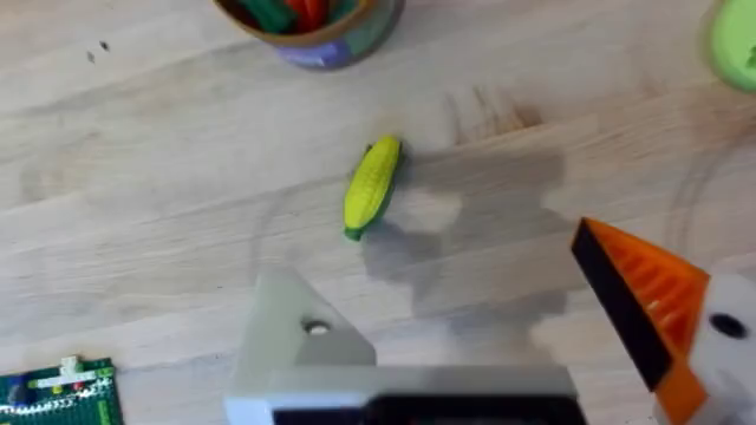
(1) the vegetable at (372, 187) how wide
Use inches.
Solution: 1.4in
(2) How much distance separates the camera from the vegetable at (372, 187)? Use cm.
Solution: 35.2cm
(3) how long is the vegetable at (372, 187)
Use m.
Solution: 0.092m
